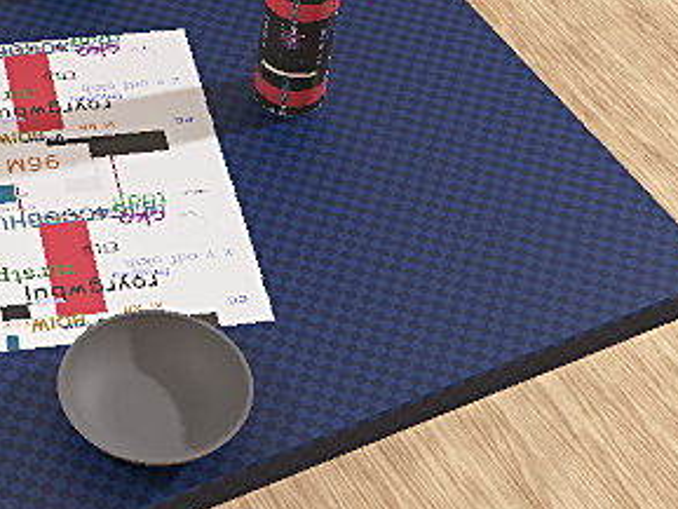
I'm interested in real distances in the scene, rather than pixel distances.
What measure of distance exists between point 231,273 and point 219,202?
66 millimetres

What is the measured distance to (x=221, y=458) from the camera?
1189mm

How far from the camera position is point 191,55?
144.2 centimetres

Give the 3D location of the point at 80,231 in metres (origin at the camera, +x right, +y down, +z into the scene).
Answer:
(-0.176, -0.016, 1.304)

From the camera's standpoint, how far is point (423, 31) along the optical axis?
1493 millimetres

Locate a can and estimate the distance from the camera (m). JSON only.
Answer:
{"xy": [299, 24], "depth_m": 1.339}

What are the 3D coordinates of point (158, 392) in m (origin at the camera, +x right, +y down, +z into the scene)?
(-0.114, 0.087, 1.213)

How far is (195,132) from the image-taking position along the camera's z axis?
4.543 ft

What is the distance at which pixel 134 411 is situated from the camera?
1.200m

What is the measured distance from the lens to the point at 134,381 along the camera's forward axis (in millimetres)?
1217

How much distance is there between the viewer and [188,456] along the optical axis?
1.152 m

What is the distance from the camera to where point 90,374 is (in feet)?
3.959
